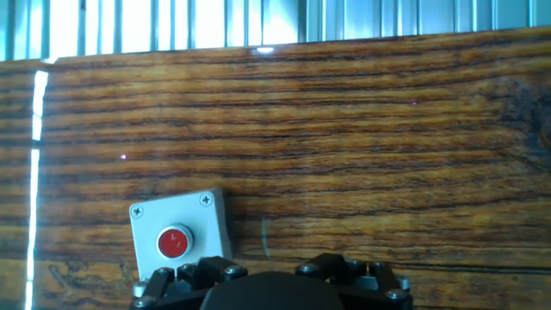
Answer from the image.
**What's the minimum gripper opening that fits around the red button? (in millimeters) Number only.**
23

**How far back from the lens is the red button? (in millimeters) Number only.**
309

